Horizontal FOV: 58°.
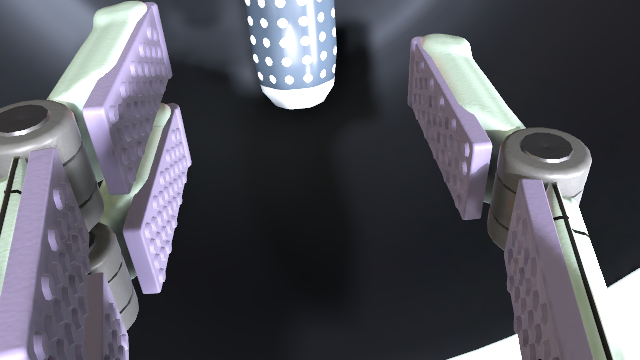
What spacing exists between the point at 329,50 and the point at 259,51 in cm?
2.3

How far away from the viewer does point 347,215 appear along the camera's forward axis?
0.692ft

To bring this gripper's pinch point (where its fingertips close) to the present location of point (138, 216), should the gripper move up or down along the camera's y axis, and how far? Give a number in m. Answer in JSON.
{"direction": "down", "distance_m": 0.022}

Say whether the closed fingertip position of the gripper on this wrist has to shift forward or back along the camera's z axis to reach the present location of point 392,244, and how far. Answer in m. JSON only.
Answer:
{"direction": "forward", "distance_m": 0.071}

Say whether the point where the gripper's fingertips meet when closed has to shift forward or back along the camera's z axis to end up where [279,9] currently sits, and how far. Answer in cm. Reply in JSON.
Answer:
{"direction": "forward", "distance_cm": 4.9}

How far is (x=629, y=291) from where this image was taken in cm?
58.9

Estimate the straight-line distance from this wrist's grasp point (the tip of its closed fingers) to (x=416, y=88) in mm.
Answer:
31

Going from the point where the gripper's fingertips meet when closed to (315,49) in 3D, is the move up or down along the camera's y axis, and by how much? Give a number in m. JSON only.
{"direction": "up", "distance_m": 0.027}

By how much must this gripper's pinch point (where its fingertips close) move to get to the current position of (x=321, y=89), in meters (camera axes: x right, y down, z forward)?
(0.006, -0.016, 0.066)

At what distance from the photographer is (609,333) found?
7.4 centimetres

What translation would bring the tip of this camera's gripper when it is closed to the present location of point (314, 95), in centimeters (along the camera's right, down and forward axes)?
(0.4, -1.4, 6.6)

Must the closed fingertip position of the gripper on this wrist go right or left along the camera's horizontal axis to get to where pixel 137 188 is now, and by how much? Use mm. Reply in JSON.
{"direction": "left", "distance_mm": 32}

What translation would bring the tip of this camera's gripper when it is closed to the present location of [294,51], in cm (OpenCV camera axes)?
(-0.3, -2.6, 5.6)

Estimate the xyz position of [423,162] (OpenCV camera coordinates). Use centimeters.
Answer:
(3.8, -0.6, 21.1)

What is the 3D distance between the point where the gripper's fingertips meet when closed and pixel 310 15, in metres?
0.06

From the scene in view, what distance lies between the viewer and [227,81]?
8.61 inches

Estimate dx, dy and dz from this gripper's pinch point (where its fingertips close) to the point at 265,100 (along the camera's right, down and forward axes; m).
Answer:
(-0.015, -0.015, 0.089)

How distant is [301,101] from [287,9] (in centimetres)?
3.2

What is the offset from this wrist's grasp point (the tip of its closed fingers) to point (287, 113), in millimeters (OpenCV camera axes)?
(-7, -10, 90)
